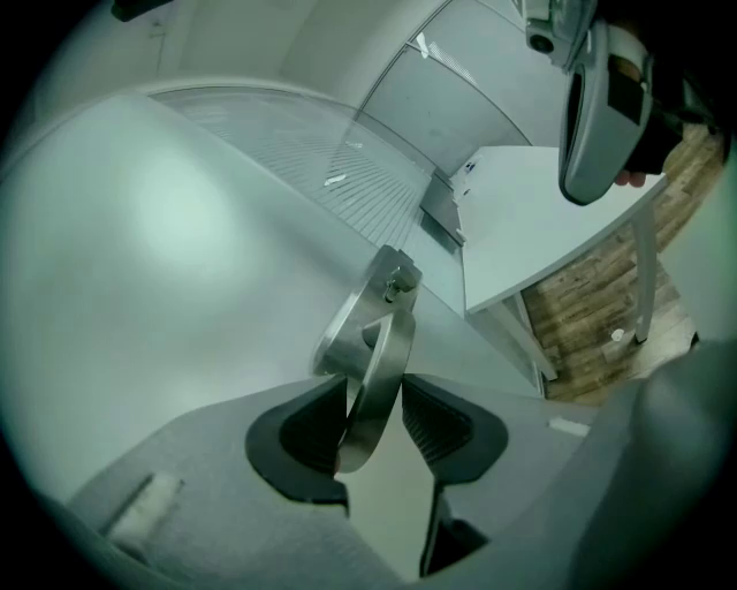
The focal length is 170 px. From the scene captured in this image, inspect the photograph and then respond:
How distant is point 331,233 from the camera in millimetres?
329

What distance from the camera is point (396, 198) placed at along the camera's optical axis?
597mm

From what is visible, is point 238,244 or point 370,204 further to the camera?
point 370,204

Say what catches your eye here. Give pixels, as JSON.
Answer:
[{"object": "lever", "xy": [380, 347]}]

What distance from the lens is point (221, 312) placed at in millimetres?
173

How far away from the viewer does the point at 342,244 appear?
0.331 metres

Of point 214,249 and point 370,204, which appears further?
point 370,204

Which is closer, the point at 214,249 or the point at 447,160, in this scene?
the point at 214,249

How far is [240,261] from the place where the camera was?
8.38 inches

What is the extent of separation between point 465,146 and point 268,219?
2454 mm

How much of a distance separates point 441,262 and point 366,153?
0.647 m

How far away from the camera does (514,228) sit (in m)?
0.409

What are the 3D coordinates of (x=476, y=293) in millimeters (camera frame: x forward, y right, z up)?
(431, 289, -4)

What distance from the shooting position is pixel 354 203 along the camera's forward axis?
422 millimetres

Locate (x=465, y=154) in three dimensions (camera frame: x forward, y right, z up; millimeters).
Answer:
(1626, 1163, 1665)

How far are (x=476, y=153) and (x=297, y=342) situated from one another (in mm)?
2347

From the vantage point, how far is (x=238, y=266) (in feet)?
0.685

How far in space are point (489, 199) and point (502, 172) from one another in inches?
9.96
